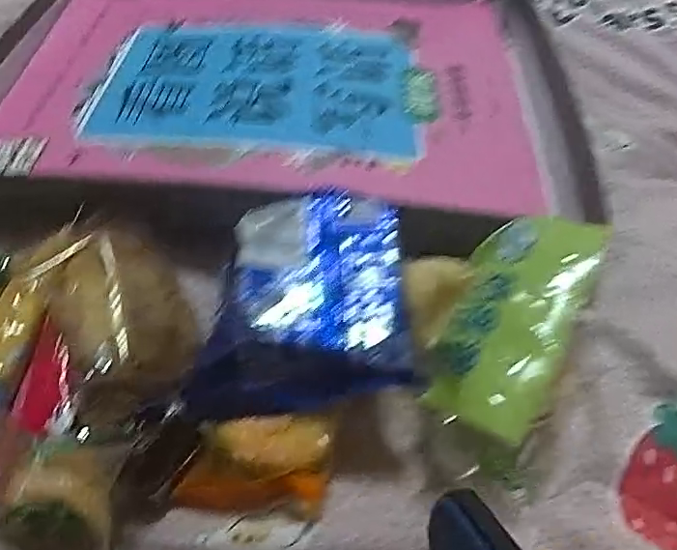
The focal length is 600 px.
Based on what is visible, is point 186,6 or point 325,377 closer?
point 325,377

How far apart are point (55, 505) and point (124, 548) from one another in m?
0.034

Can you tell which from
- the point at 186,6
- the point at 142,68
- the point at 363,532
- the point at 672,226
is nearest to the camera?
the point at 363,532

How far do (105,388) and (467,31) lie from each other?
0.979 feet

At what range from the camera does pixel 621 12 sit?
1.167 ft

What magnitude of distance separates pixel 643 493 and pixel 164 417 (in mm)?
161

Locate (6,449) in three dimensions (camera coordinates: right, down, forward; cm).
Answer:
(-9.8, 5.2, 15.1)

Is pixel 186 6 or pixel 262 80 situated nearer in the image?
pixel 262 80

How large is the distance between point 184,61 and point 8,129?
0.105m

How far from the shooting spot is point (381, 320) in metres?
0.169

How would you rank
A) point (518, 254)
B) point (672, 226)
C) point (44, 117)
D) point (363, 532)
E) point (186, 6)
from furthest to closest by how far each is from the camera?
point (186, 6), point (44, 117), point (672, 226), point (518, 254), point (363, 532)

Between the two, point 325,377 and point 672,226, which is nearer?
point 325,377

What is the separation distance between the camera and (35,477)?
140mm

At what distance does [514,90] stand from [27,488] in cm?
29.4

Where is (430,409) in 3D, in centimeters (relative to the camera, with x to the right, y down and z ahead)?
(2.8, 3.8, 16.9)

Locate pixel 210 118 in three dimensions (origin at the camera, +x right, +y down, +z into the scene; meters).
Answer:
(-0.060, -0.077, 0.278)

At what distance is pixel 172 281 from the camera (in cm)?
18.7

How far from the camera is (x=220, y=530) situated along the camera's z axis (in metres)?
0.162

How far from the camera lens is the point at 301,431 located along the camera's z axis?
0.168 meters

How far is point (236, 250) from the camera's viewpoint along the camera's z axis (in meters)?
0.175

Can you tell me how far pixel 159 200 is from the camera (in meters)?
0.214

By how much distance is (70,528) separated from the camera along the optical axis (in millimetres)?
139

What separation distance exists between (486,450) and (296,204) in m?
0.093
